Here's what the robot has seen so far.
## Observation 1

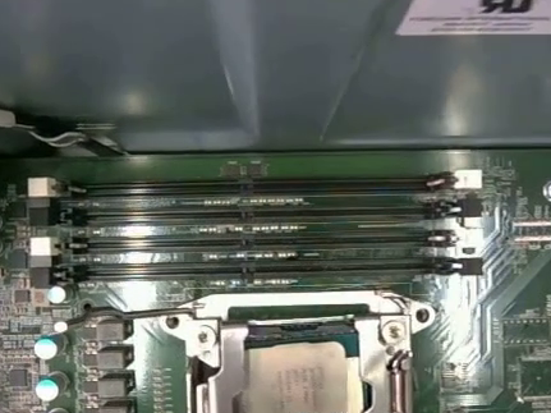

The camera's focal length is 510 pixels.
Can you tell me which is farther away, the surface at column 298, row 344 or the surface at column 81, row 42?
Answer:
surface at column 298, row 344
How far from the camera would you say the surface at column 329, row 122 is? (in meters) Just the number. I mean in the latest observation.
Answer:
0.160
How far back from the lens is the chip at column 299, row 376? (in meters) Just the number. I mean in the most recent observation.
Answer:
0.180
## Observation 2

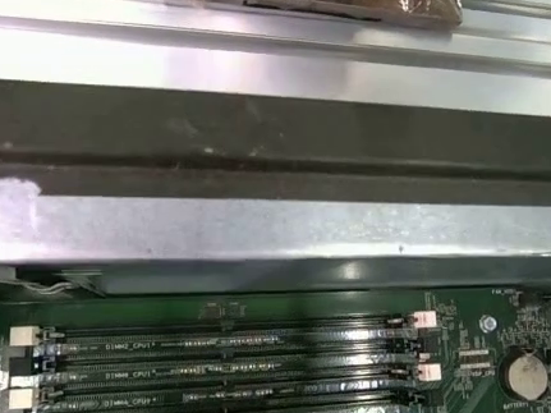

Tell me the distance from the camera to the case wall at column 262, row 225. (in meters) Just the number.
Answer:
0.056
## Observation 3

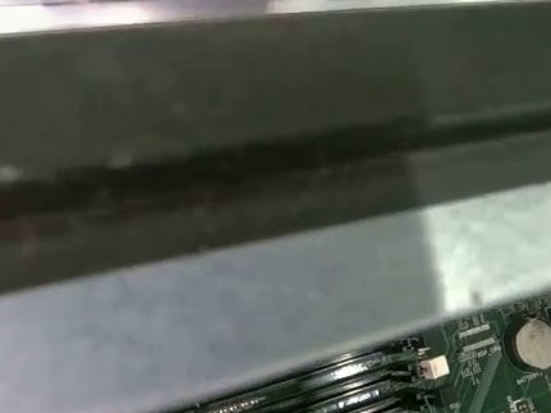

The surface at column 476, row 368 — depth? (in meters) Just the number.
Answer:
0.191
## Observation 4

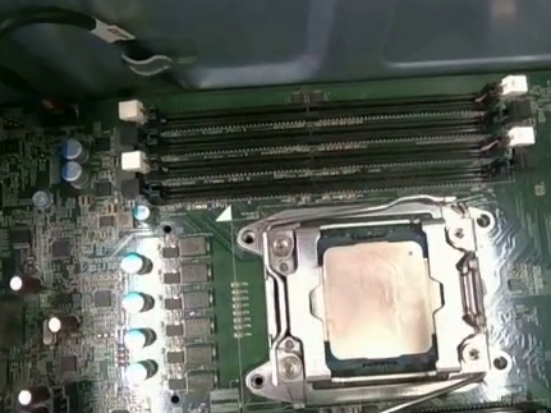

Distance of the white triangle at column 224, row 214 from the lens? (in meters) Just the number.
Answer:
0.204
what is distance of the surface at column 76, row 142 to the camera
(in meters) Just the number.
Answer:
0.202
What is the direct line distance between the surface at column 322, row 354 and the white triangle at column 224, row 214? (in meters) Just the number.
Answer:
0.067
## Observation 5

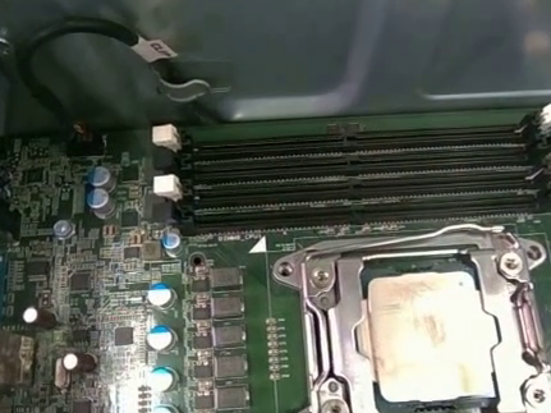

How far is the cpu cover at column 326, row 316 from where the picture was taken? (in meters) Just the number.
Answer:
0.176
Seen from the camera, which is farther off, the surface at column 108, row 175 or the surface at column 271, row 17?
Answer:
surface at column 108, row 175
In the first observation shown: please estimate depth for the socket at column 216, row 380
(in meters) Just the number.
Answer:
0.176
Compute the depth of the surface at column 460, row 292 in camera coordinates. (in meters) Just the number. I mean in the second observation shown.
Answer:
0.222
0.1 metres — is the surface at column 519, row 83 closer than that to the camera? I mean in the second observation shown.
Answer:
nope
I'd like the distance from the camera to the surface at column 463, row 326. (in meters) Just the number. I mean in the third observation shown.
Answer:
0.194
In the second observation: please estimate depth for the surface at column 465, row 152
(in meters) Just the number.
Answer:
0.063
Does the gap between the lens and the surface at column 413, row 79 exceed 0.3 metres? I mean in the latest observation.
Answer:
nope
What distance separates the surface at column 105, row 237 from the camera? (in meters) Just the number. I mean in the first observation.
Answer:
0.188
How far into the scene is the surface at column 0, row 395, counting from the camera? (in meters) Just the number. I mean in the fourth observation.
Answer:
0.189
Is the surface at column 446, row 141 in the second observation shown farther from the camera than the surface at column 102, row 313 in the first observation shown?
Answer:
nope
